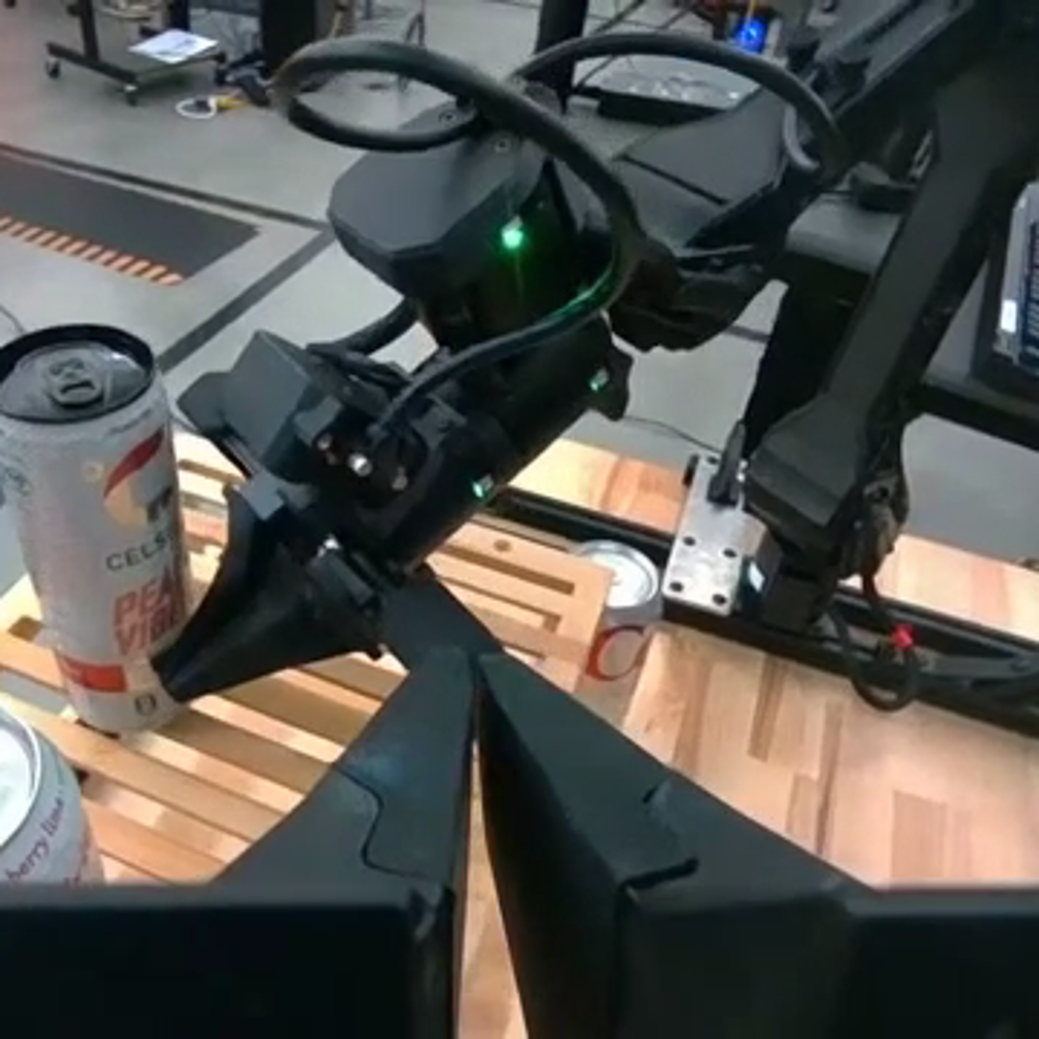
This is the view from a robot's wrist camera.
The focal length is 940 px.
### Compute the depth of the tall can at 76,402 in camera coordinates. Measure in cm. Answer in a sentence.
The camera is 29.2 cm from the tall can at 76,402.

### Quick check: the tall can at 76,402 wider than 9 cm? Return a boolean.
false

